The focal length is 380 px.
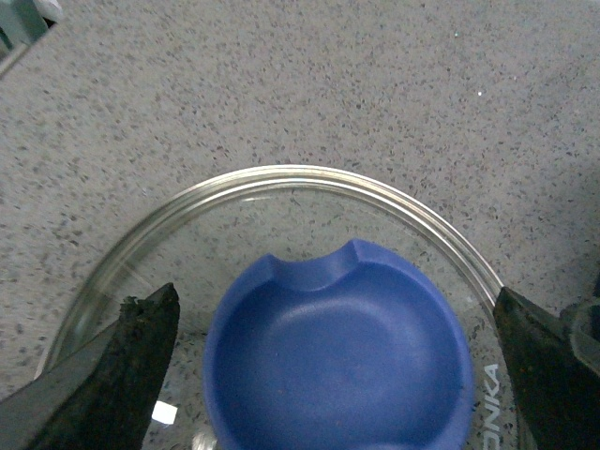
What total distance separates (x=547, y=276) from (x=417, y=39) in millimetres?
162

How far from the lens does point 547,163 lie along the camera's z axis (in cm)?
19.4

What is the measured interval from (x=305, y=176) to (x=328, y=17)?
5.15 inches

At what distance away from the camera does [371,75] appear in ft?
0.689

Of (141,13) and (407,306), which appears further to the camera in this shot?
(141,13)

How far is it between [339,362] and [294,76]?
16.1cm

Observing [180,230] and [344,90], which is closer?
[180,230]

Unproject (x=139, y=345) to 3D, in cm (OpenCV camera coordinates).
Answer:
(-3.4, 2.4, 7.8)

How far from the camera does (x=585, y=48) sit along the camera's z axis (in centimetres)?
25.7

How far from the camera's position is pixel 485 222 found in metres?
0.169

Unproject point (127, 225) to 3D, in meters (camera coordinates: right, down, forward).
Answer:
(-0.067, -0.002, 0.146)

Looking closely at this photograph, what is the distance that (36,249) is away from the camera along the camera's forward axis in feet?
0.449

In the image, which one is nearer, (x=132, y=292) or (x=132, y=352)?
(x=132, y=352)

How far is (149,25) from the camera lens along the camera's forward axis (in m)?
0.207

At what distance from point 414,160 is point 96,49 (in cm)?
17.3

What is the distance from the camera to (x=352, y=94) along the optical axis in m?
0.200

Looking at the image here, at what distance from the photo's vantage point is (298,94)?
19.4cm

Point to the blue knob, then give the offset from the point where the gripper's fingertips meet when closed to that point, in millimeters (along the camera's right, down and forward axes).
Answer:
(337, 360), offset (-1, 12, -14)
